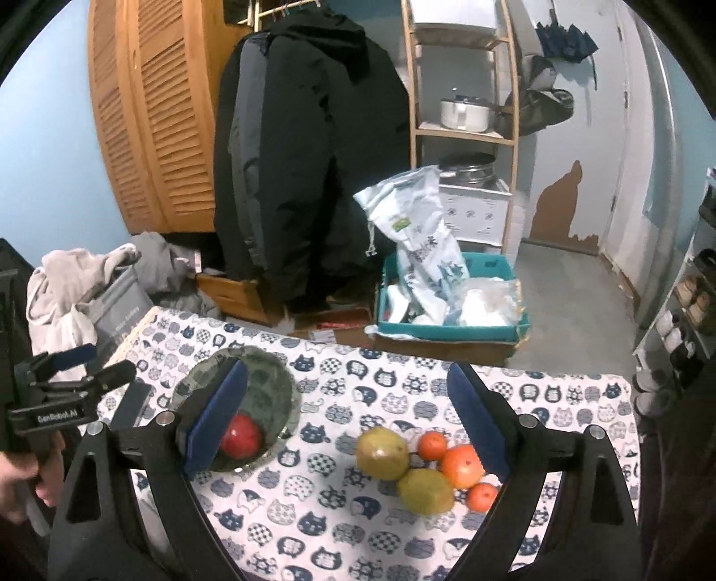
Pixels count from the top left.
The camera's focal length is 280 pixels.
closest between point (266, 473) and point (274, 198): Point (266, 473).
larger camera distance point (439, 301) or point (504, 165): Point (504, 165).
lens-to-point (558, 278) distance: 45.5 inches.
